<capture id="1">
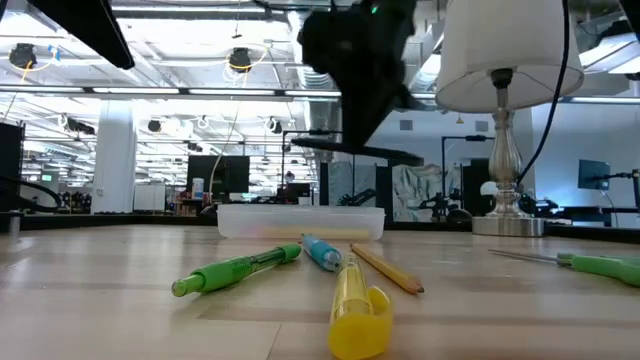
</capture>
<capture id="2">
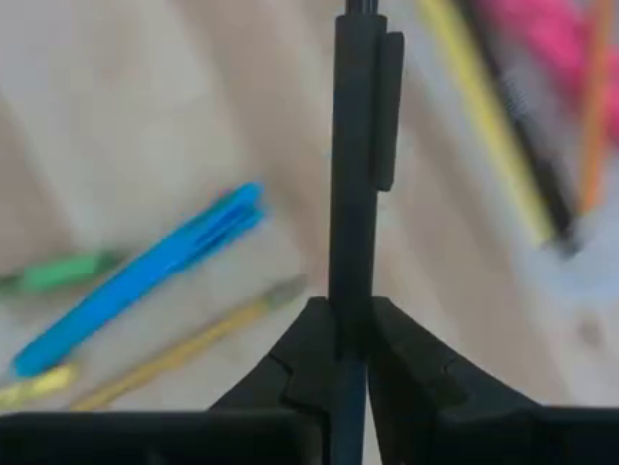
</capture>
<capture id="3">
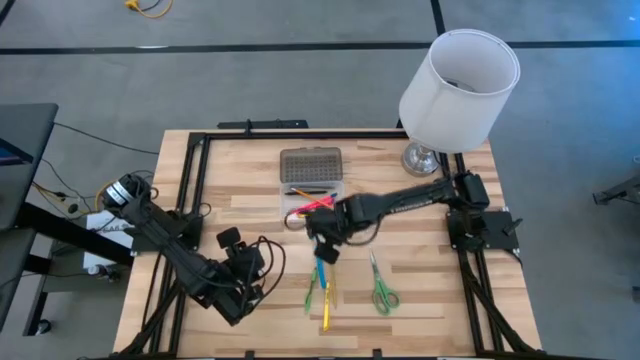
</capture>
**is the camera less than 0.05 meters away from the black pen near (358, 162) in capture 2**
no

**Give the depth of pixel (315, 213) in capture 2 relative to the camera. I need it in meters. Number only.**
0.208

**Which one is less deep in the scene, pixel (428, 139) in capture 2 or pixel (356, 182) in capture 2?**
pixel (356, 182) in capture 2

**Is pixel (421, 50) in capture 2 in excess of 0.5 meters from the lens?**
no

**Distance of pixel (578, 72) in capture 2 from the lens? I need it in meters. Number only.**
0.191

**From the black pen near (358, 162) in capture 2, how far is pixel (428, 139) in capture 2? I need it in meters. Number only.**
0.123

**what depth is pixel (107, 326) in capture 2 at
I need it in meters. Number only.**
0.211

